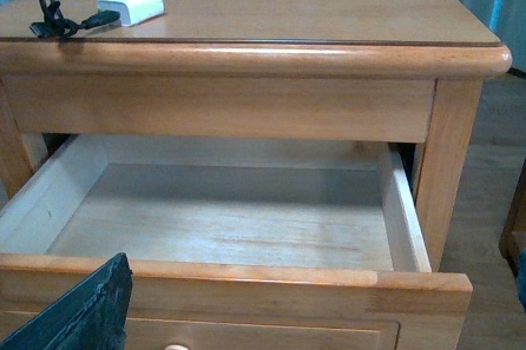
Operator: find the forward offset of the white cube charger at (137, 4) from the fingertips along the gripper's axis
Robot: Moving straight along its axis, the tool tip reaches the level of the white cube charger at (137, 4) after 0.353 m.
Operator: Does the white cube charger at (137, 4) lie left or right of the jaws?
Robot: With the gripper as reference, the white cube charger at (137, 4) sits to the left.
